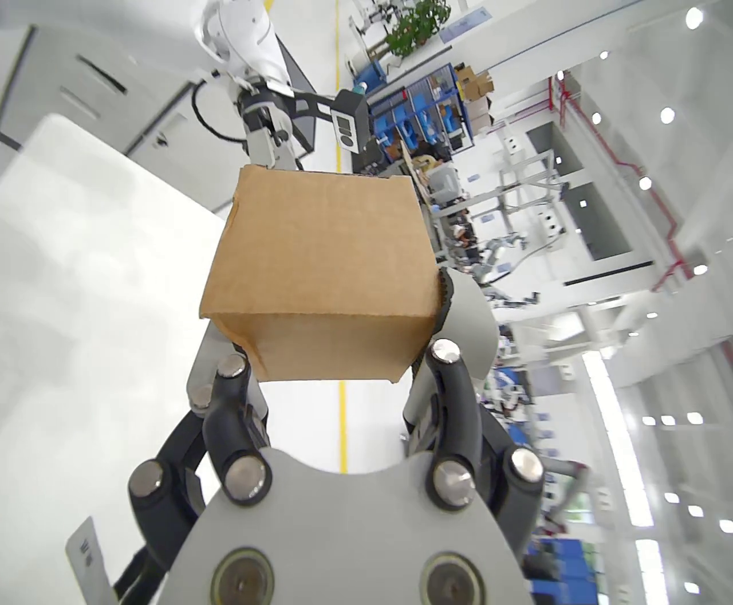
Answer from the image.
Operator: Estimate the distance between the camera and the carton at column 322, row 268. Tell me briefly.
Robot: It's roughly 0.10 m from the lens.
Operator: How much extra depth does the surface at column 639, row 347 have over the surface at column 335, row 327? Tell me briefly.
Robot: It's 4.50 m farther away.
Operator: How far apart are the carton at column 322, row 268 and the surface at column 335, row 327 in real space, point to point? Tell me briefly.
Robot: Just about 0.02 m.
